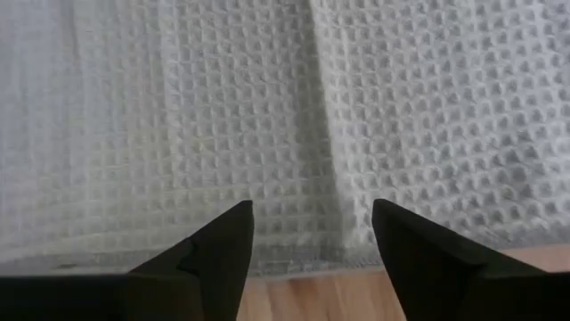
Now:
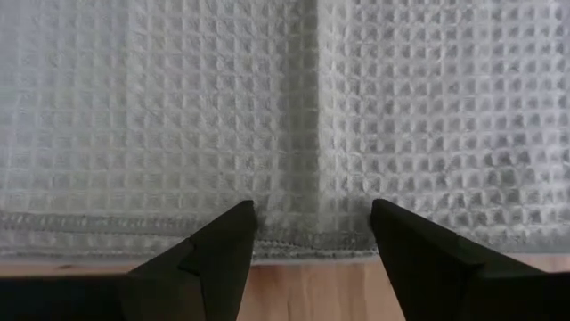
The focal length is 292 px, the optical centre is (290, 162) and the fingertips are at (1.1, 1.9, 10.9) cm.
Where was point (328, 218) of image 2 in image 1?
[352, 233]
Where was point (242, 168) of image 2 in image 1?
[270, 196]
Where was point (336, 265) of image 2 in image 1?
[366, 273]
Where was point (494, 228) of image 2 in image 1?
[511, 224]
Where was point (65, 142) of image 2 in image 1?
[126, 191]
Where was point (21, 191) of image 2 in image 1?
[97, 235]
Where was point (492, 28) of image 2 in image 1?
[480, 38]
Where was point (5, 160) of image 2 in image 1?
[85, 210]
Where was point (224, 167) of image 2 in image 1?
[255, 197]
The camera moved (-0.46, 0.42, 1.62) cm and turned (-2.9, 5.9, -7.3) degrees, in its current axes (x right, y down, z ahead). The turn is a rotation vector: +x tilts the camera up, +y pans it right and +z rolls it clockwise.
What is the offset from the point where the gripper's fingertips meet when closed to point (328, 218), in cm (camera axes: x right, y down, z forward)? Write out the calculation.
Match in image 1: (352, 233)
Lens distortion: small
Without the rotation = (352, 233) rotated by (2.9, -5.9, 7.3) degrees = (312, 222)
Parallax in x = 312 - 328 = -16 px
Pixels from centre = 312 - 290 = 22 px
Depth = (focal length × move right - pixels from centre × move ahead) / parallax = (292 × (-0.46) - 22 × 1.62) / (-16) = (-134.32 - 35.64) / (-16) = -169.96 / (-16) = 10.6 cm
Right of the camera = (x - centre x) × depth / focal length = (328 - 290) × 10.6 / 292 = 1.4 cm
Down from the camera = (y - centre y) × depth / focal length = (218 - 162) × 10.6 / 292 = 2.0 cm
Offset = (right, down, depth) - fingertips = (1.4, 2.0, 10.6) - (1.1, 1.9, 10.9) = (0.3, 0.1, -0.3) cm
Is that point where the fingertips would close? yes
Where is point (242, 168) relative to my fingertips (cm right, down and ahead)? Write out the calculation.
Match in image 1: (270, 196)
Lens distortion: small
Without the rotation = (270, 196) rotated by (2.9, -5.9, 7.3) degrees = (236, 177)
Parallax in y = 177 - 168 = 9 px, too small to triangulate
Estimated depth ≈ 10.9 cm
Right of the camera = (x - centre x) × depth / focal length = (242 - 290) × 10.9 / 292 = -1.8 cm
Down from the camera = (y - centre y) × depth / focal length = (168 - 162) × 10.9 / 292 = 0.2 cm
Offset = (right, down, depth) - fingertips = (-1.8, 0.2, 10.9) - (1.1, 1.9, 10.9) = (-2.9, -1.7, 0.0) cm
Is that point where the fingertips would close? maybe
